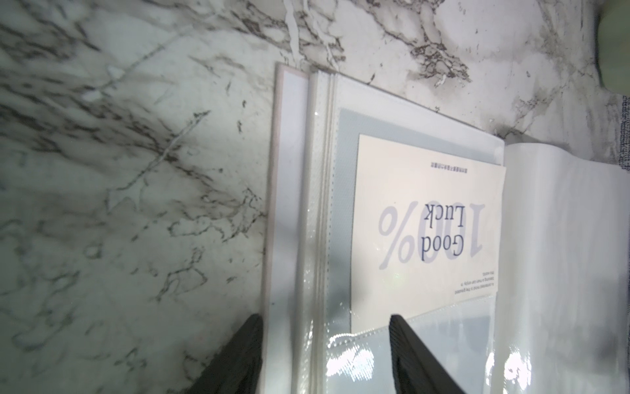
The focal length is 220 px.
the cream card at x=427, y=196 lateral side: right
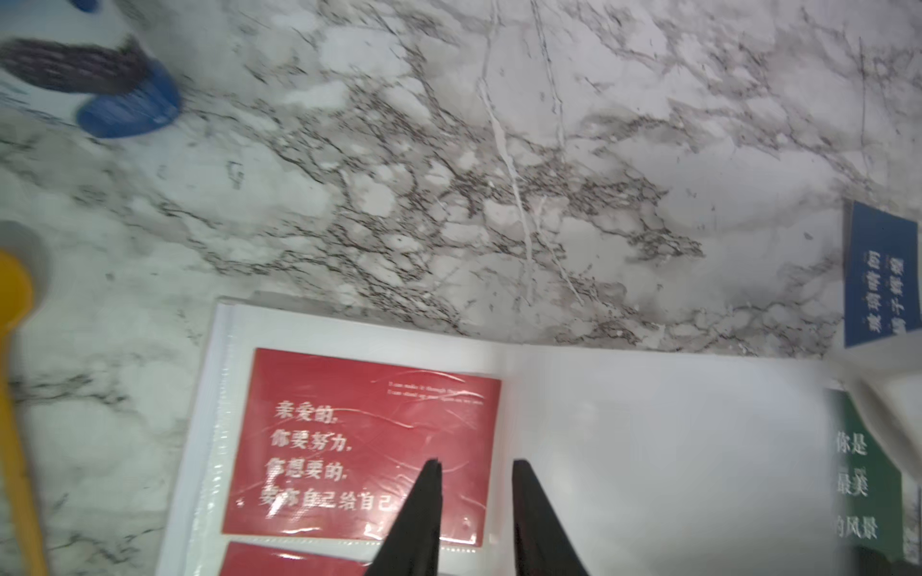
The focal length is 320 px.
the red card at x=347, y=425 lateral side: left
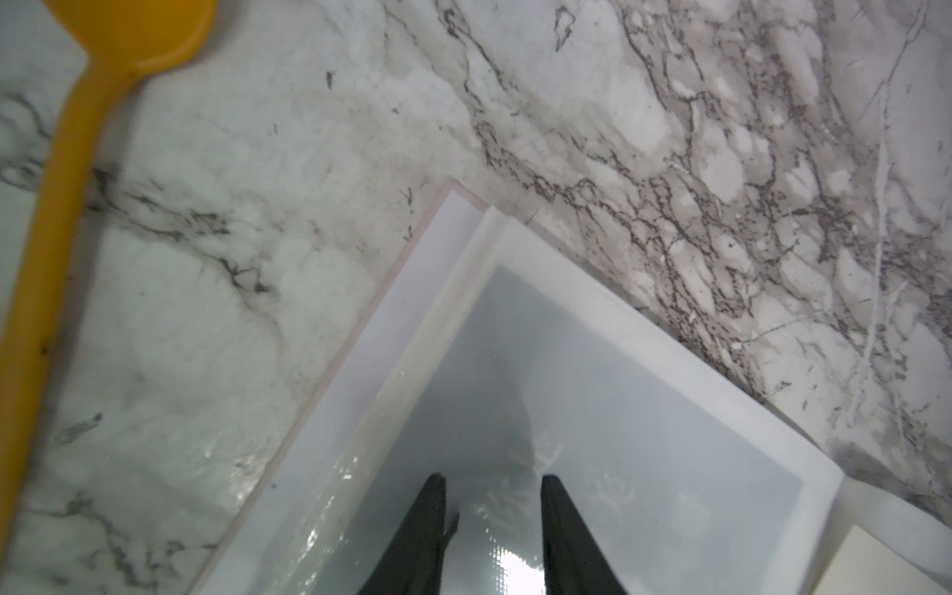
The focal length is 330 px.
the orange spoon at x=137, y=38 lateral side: left
